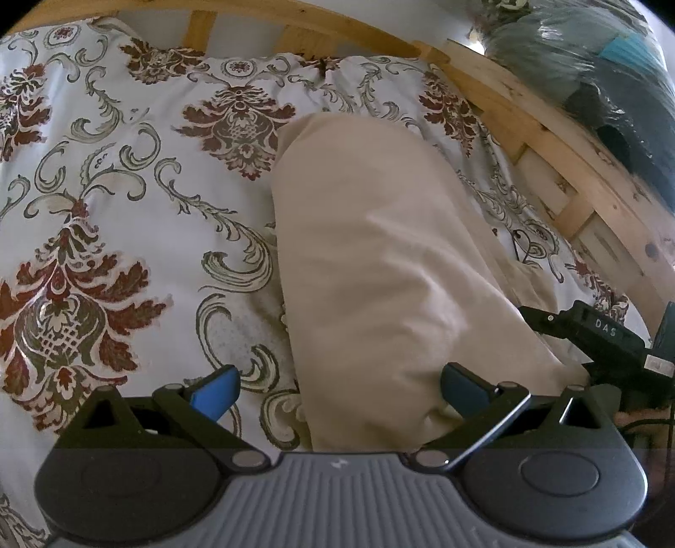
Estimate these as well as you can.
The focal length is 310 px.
Figure out whether point (x=521, y=394) or point (x=298, y=215) is nearer the camera.
Point (x=521, y=394)
Point (x=505, y=399) or point (x=131, y=163), farther from camera?
Point (x=131, y=163)
Does point (x=168, y=357) or point (x=262, y=197) sit farther from the camera?
Point (x=262, y=197)
Give me the range from the camera to point (x=168, y=112).
Roughly 305 millimetres
How far would I have to move to get from point (x=521, y=394) to point (x=262, y=197) in a straight line?
Roughly 296 millimetres
